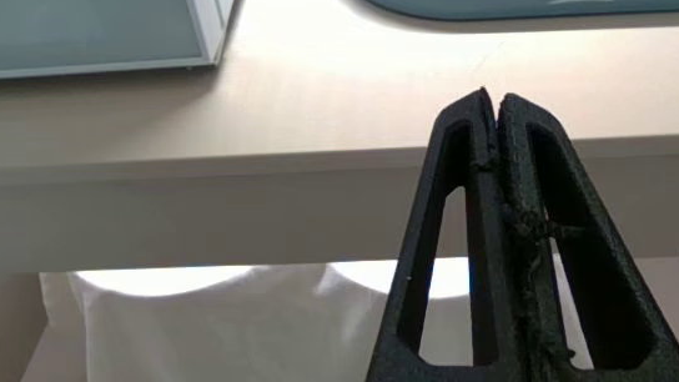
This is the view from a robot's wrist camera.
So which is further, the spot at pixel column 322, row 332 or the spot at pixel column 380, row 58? spot at pixel column 322, row 332
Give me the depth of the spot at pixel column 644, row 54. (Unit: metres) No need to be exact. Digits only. 0.49
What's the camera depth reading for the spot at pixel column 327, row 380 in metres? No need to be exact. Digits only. 0.78
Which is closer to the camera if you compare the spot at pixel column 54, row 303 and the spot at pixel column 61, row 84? spot at pixel column 61, row 84
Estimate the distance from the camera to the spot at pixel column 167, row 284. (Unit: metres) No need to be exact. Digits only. 0.76
